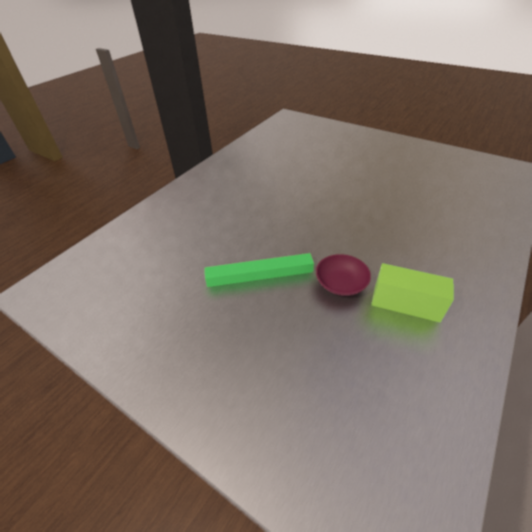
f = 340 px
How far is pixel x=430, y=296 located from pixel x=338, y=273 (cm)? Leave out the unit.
17.6
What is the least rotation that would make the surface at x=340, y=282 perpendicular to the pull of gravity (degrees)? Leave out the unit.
0
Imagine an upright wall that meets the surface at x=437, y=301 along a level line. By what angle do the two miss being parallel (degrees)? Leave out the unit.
1
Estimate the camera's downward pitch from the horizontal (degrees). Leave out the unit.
46
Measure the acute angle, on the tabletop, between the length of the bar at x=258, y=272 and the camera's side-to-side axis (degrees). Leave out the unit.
9
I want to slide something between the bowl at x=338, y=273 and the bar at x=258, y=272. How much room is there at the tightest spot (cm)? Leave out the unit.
0.9
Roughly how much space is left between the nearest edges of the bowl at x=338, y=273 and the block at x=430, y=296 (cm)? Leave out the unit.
1.2
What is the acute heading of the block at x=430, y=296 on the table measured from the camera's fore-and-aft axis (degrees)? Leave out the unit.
68
